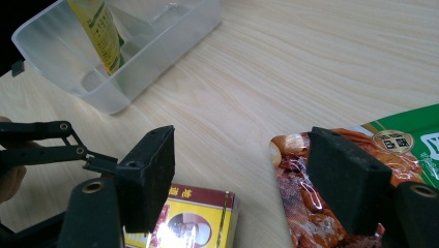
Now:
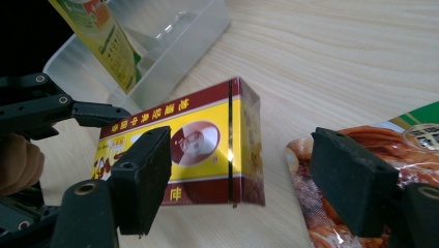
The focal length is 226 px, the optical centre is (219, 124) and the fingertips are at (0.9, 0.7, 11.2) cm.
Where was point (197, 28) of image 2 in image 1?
[188, 21]
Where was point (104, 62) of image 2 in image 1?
[91, 36]
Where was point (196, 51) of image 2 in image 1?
[185, 43]
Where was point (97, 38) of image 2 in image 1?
[87, 11]
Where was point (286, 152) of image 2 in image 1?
[270, 146]
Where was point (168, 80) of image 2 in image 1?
[154, 67]
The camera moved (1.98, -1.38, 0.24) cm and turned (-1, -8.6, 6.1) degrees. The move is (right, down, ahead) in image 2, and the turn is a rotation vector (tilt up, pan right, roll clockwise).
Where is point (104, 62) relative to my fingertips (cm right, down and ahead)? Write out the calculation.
Match in image 1: (91, 36)
Lens distortion: small
With the camera's turn undone = (91, 36) rotated by (1, 8.6, -6.1) degrees = (124, 49)
Disparity in x = 124 - 104 = 20 px
Pixels from centre = 124 - 219 = -95 px
Depth = (focal length * move right - pixels from centre * move ahead) / disparity = (226 * 1.98 - (-95) * 0.24) / 20 = (447.48 - (-22.8)) / 20 = 470.28 / 20 = 23.5 cm
Right of the camera: about -12.1 cm
Down from the camera: about -6.5 cm
From the fingertips = (right, down, depth) - fingertips = (-12.1, -6.5, 23.5) - (0.9, 0.7, 11.2) = (-13.0, -7.2, 12.3) cm
Between the fingers? no
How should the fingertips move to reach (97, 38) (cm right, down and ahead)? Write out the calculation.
Match in image 1: (87, 11)
Lens distortion: small
With the camera's turn undone = (87, 11) rotated by (1, 8.6, -6.1) degrees = (118, 27)
Disparity in x = 118 - 97 = 21 px
Pixels from centre = 118 - 219 = -101 px
Depth = (focal length * move right - pixels from centre * move ahead) / disparity = (226 * 1.98 - (-101) * 0.24) / 21 = (447.48 - (-24.24)) / 21 = 471.72 / 21 = 22.5 cm
Right of the camera = (x - centre x) * depth / focal length = (97 - 219) * 22.5 / 226 = -12.1 cm
Down from the camera = (y - centre y) * depth / focal length = (38 - 124) * 22.5 / 226 = -8.6 cm
From the fingertips = (right, down, depth) - fingertips = (-12.1, -8.6, 22.5) - (0.9, 0.7, 11.2) = (-13.0, -9.3, 11.3) cm
Between the fingers? no
